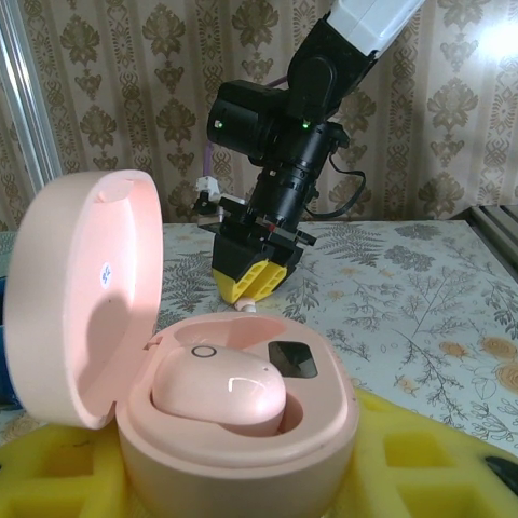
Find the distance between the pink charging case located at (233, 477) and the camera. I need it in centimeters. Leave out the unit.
6.1
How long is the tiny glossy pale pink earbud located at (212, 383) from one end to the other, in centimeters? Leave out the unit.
2.4
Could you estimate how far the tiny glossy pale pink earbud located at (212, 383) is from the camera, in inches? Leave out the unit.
2.9
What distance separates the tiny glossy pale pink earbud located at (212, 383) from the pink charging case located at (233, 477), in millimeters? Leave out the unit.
16
